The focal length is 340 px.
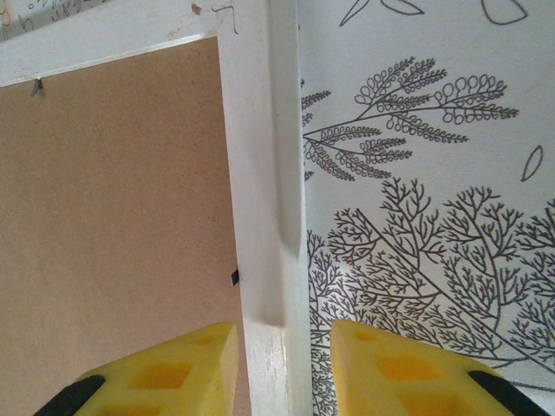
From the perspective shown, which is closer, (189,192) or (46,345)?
(189,192)

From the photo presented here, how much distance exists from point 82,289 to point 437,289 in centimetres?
15.4

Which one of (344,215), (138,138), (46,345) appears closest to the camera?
(344,215)

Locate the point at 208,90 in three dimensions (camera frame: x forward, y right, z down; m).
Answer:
(0.100, -0.021, -0.035)

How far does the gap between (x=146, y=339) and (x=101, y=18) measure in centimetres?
12.4

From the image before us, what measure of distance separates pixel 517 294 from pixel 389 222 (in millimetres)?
33

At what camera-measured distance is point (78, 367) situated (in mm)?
183

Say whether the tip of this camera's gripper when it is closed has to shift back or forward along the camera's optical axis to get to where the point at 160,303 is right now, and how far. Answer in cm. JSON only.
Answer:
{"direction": "forward", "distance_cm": 4.0}

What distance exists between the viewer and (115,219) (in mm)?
135

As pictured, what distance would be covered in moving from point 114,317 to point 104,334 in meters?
0.017

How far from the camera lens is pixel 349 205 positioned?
9.3 centimetres

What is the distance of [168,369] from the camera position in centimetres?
7.1

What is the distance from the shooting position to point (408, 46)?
0.251 ft

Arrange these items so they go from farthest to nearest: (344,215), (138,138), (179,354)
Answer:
(138,138) > (344,215) > (179,354)

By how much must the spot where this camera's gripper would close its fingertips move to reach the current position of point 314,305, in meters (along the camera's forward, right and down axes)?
(0.013, 0.010, -0.005)

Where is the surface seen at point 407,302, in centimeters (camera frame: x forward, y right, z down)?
(9.1, 3.4, 2.6)

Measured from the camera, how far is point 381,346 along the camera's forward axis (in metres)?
0.074

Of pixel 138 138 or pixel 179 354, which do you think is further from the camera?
pixel 138 138

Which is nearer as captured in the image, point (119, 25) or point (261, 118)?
point (261, 118)

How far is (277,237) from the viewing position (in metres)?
0.095

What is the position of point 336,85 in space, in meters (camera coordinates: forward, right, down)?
(0.087, 0.015, -0.031)

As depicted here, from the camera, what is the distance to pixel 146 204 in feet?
0.408

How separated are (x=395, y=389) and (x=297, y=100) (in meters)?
0.069

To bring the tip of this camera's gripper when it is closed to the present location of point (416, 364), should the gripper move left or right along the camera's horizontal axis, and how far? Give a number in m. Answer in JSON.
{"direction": "right", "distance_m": 0.027}

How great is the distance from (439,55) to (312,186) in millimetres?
44

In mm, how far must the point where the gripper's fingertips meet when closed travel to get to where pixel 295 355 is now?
16

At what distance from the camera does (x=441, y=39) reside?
7.3 centimetres
